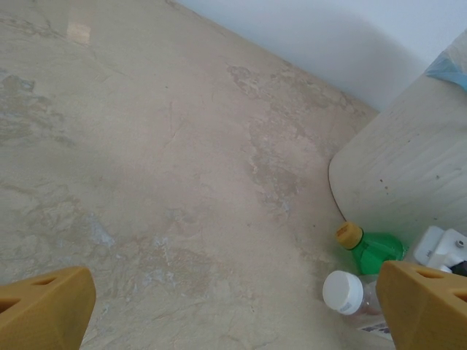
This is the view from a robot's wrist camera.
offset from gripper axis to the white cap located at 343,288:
right 11.0 centimetres, down 15.3 centimetres
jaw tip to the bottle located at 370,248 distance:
30.8 centimetres
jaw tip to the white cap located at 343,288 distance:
23.0 centimetres
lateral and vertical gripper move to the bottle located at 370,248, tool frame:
right 16.8 centimetres, down 16.1 centimetres
